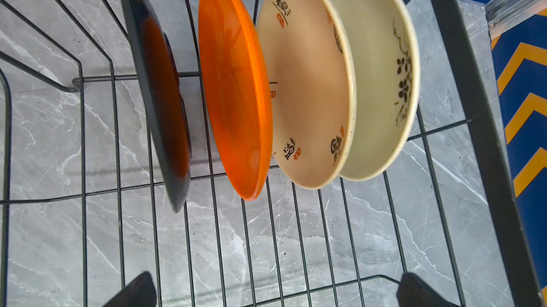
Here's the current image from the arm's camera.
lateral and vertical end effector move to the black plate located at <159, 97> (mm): left by 57, then up by 56
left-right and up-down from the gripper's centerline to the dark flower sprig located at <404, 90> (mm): right by 79, then up by 51
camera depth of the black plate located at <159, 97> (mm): 116
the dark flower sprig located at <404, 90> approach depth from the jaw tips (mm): 87
